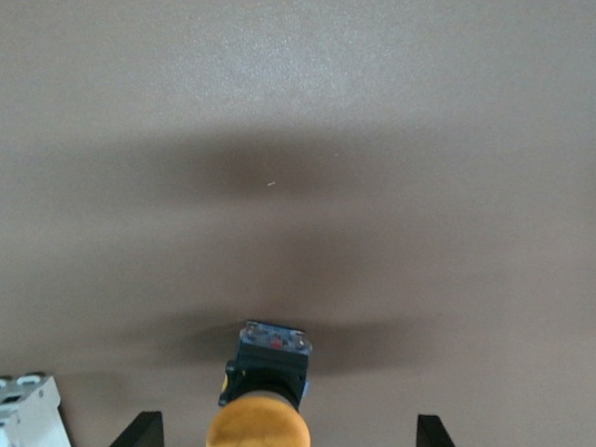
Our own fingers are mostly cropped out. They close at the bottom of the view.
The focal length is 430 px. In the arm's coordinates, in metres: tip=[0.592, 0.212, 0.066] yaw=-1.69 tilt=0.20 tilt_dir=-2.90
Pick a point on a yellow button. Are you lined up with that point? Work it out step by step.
Yellow button: pixel (259, 441)
Spot straight below the gripper: (294, 426)
Offset right in the image ≈ -0.013 m
Offset up in the image ≈ -0.001 m
Image right, in the arm's axes = (cos(yaw), sin(yaw)) = (cos(-1.69), sin(-1.69)) = (-0.119, -0.993)
Image up, in the arm's axes = (-sin(yaw), cos(yaw)) = (0.993, -0.119)
Move = offset right · image right + offset up · image up = -0.013 · (-0.119, -0.993) + (-0.001) · (0.993, -0.119) = (0.001, 0.013) m
Goal = tip + move = (0.592, 0.212) + (0.001, 0.013) = (0.593, 0.225) m
Distance to move = √(0.001² + 0.013²) = 0.013 m
Lined up (within 0.02 m)? 0.013 < 0.02, so yes
